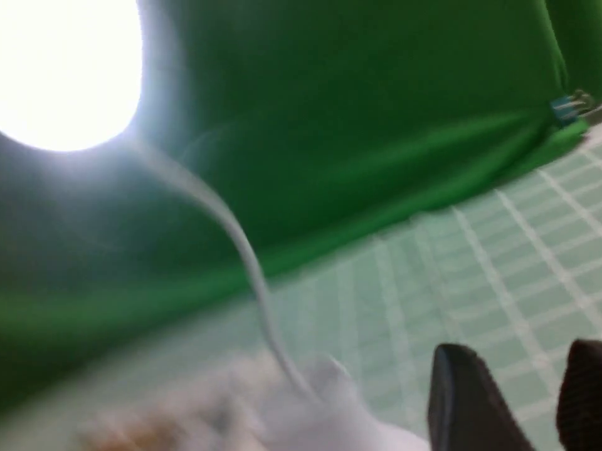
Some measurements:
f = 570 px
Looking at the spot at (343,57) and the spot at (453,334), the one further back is the spot at (343,57).
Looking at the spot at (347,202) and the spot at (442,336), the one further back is the spot at (347,202).
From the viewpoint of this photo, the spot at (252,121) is 26.0 inches away.
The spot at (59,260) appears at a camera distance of 28.0 inches.
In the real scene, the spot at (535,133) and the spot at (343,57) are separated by 9.2 inches, point to point.
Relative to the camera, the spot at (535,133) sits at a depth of 25.4 inches.
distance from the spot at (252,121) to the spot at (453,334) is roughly 13.5 inches
